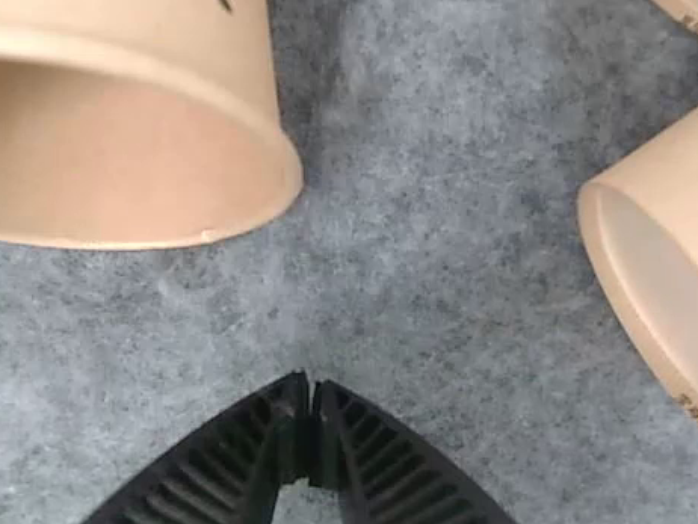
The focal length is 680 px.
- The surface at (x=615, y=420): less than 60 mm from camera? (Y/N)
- N
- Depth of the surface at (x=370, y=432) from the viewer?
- 115 mm
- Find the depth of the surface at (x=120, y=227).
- 141 mm
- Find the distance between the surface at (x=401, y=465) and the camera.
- 103 mm
